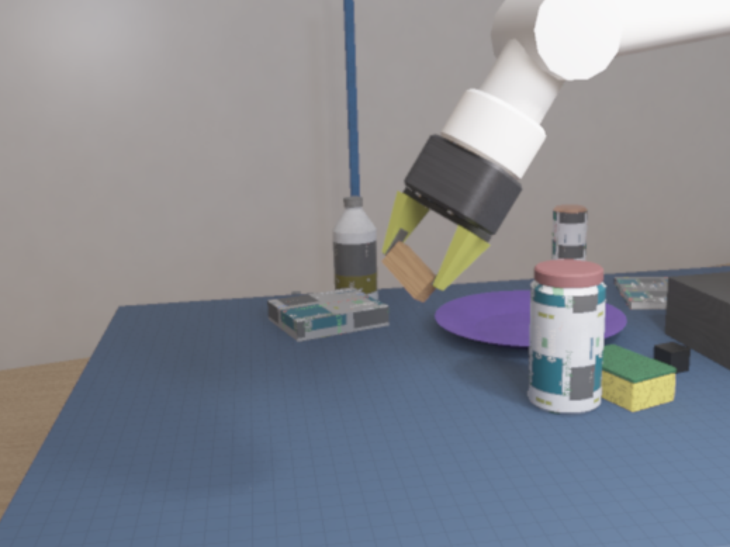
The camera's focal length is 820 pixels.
> How far is the surface at (542,6) from where the picture was taken in centimetres?
Around 58.5 centimeters.
> What depth does the camera see the surface at (678,367) at in centimetres?
Around 94.2 centimeters.
> At what distance from the camera does the block near (410,272) appear in centimetres?
Around 64.6 centimeters.
> Checking: how far is the sponge near (635,380) from my camera right now in centimetres?
Around 83.4 centimeters.
